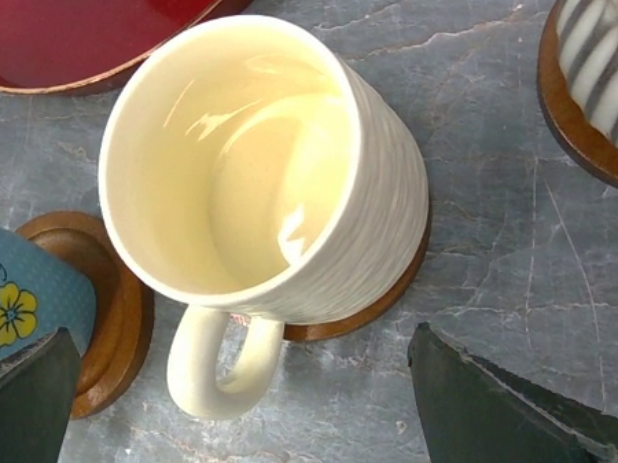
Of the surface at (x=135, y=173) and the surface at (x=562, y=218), the surface at (x=562, y=218) is lower.
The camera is 25.3 cm above the tabletop.
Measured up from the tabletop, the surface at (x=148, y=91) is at 9.3 cm.
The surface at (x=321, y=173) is 2.0 cm above the tabletop.
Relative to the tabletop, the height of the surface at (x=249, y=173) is 2.0 cm.
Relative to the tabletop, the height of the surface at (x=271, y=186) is 1.8 cm.
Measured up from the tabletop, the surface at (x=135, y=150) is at 8.6 cm.
